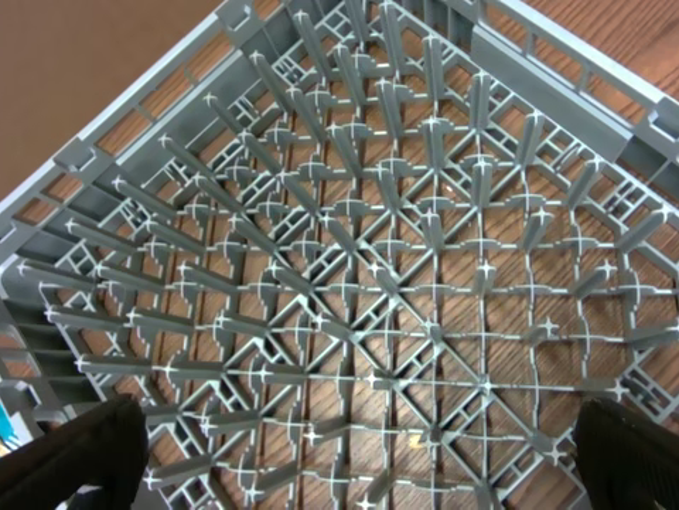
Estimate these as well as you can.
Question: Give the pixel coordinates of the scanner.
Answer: Scanner not visible

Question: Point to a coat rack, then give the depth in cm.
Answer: No coat rack in view

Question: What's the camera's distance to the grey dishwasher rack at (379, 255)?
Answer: 39.9 centimetres

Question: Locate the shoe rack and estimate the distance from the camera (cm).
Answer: No shoe rack in this image

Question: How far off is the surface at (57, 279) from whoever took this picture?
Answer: 44.3 centimetres

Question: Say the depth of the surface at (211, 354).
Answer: 41.6 centimetres

